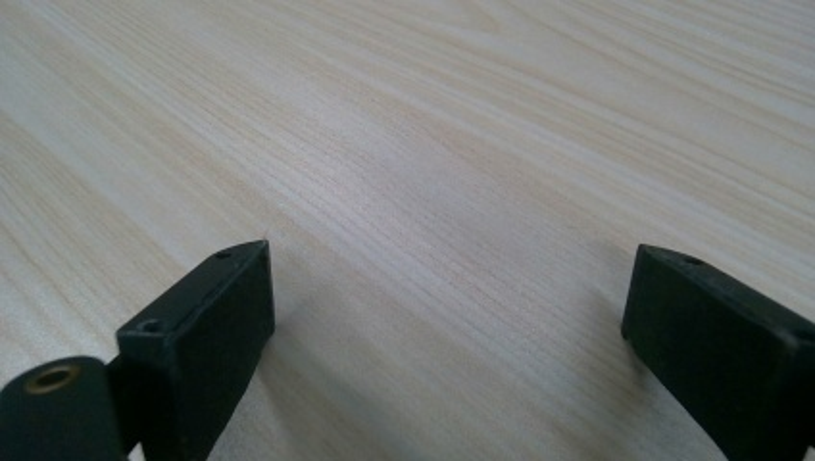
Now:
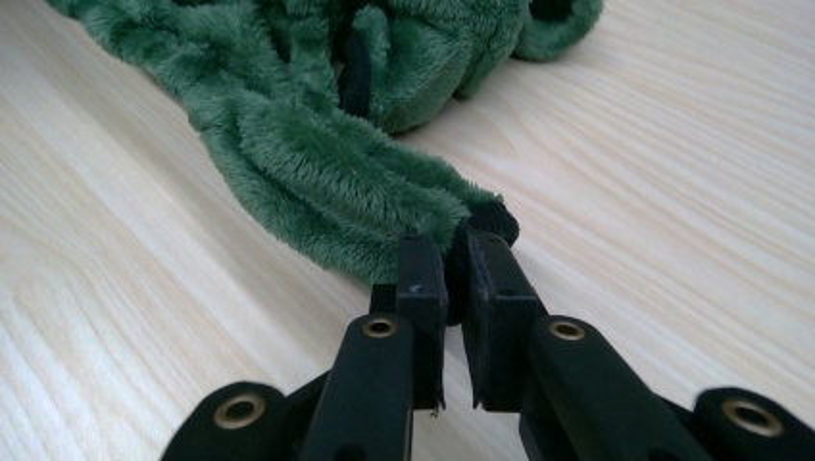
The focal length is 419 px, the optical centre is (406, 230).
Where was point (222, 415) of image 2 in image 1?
on the gripper
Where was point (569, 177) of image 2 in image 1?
[566, 48]
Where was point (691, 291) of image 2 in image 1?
[722, 158]
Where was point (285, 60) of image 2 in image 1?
out of view
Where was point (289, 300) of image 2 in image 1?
[231, 201]
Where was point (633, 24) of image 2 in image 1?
out of view
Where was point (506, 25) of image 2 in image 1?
out of view
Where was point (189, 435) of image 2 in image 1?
on the gripper
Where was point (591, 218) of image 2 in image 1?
[594, 88]
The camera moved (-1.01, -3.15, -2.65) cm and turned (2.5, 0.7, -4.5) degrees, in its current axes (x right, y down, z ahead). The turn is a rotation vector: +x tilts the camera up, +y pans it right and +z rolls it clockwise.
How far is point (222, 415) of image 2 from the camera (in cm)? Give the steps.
In image 1: it moves with the camera, so can't triangulate
Depth by eye: about 5.4 cm
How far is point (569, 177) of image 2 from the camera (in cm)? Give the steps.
In image 1: (566, 48)
Lens distortion: small
With the camera's turn undone = (566, 48) rotated by (-2.5, -0.7, 4.5) degrees = (570, 83)
Parallax in y = 83 - 177 = -94 px
Pixels from centre = 83 - 230 = -147 px
Depth = (focal length * move down - pixels from centre * move ahead) / parallax = (419 * (-3.15) - (-147) * (-2.65)) / (-94) = (-1319.85 - 389.55) / (-94) = -1709.4 / (-94) = 18.2 cm
